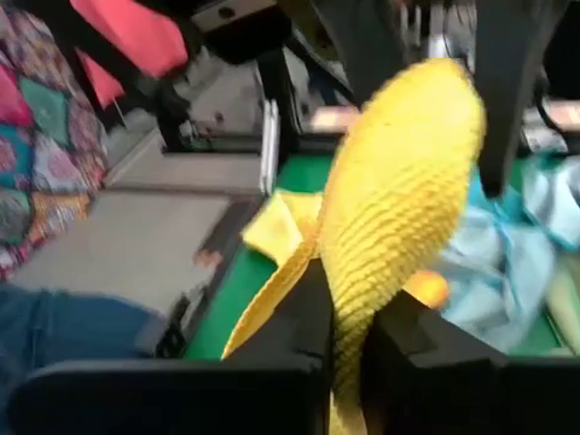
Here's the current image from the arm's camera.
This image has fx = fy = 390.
Input: Which is the more distant of the spot at pixel x=23, y=238 and the spot at pixel x=204, y=270?
Output: The spot at pixel x=23, y=238.
Input: Which one is closer to the lens, the spot at pixel x=173, y=352 or the spot at pixel x=251, y=109, in this image?
Output: The spot at pixel x=173, y=352.
Input: Depth of the spot at pixel x=108, y=219 from the viewer, in m? Roughly is fine.
Output: About 2.3 meters.
Input: Do you think the spot at pixel x=187, y=343 or the spot at pixel x=11, y=150 is closer to the camera?
Output: The spot at pixel x=187, y=343.
Input: Quick check: how far is the spot at pixel x=204, y=270 from the spot at pixel x=11, y=150, in m? Roughly is fine.
Output: About 1.3 meters.
Input: From the spot at pixel x=108, y=219, how far is the spot at pixel x=173, y=352, in m? Roughly is fine.
Output: About 2.1 meters.
